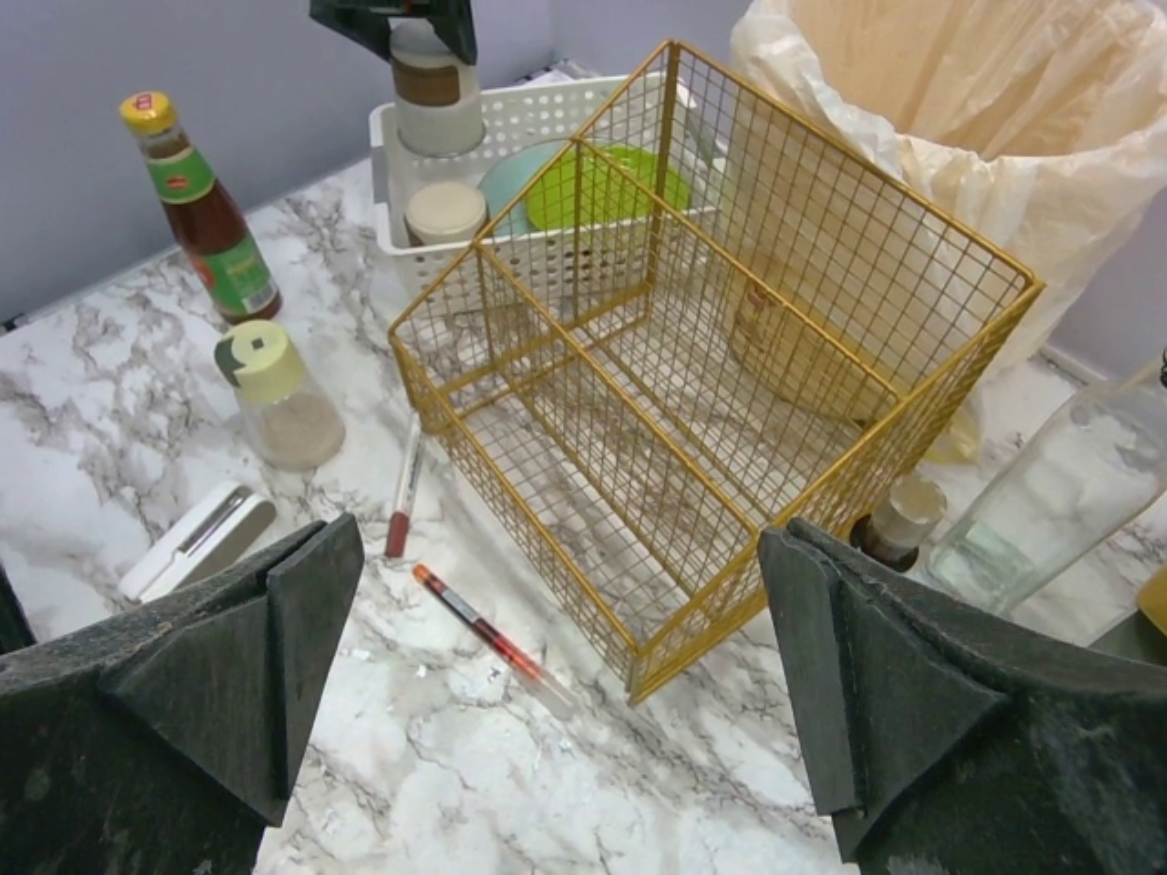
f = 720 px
Input: quick one: x, y, z of the sauce bottle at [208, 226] from the camera in centimeters? axes x right, y down, z forward.
Output: -28.6, -16.2, 53.2
